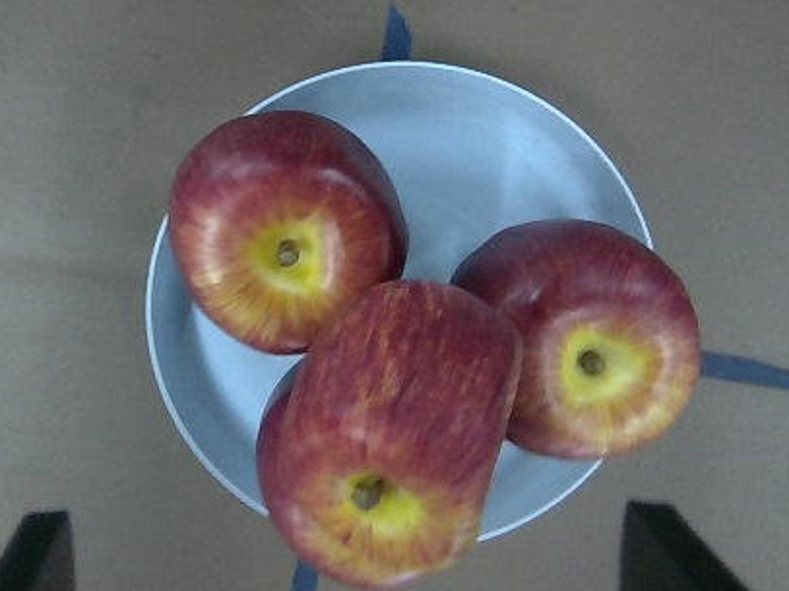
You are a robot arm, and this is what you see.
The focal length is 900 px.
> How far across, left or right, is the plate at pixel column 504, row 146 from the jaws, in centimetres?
Roughly 7.0 centimetres to the right for the plate at pixel column 504, row 146.
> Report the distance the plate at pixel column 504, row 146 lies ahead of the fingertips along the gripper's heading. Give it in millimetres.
168 millimetres along the approach axis.
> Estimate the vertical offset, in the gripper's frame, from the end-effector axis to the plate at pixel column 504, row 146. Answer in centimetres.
In the gripper's own frame, the vertical correction needed to align with the plate at pixel column 504, row 146 is 6.4 centimetres up.
